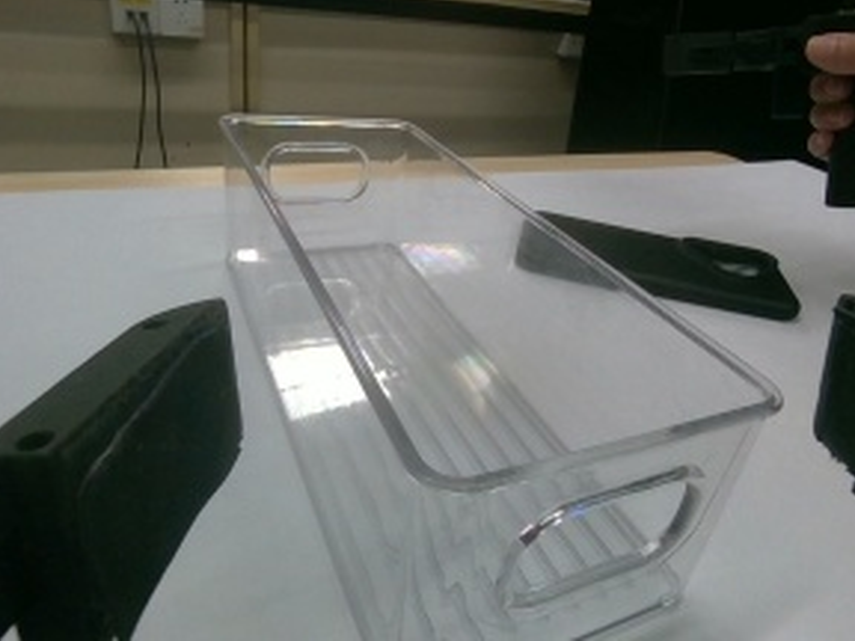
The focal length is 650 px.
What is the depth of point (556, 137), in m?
2.073
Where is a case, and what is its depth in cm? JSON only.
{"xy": [521, 419], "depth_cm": 25.3}
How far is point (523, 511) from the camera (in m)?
0.127
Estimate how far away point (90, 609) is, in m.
0.059
